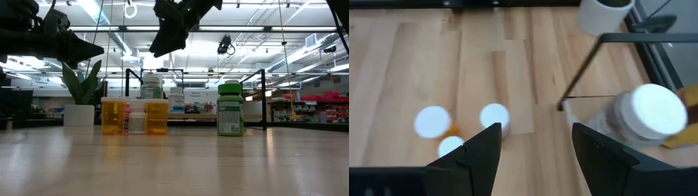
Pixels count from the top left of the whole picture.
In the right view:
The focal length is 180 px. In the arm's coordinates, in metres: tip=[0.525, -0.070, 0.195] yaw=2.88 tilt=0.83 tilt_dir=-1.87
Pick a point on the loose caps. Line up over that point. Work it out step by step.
Loose caps: at (495, 117)
Going straight down, the gripper lands at: (524, 165)
Gap right in the picture ≈ -0.044 m
Gap up in the picture ≈ 0.050 m
Picture right, in the arm's axes = (cos(yaw), sin(yaw)) = (cos(2.88), sin(2.88)) = (-0.966, 0.259)
Picture up, in the arm's axes = (-sin(yaw), cos(yaw)) = (-0.259, -0.966)
Move = gap right × picture right + gap up × picture up = -0.044 × (-0.966, 0.259) + 0.050 × (-0.259, -0.966) = (0.030, -0.060) m
New position = tip + move = (0.525, -0.070) + (0.030, -0.060) = (0.555, -0.130) m
Distance to move = √(0.030² + (-0.060)²) = 0.067 m
Lined up to begin with (within 0.02 m)? 0.067 ≥ 0.02, so no
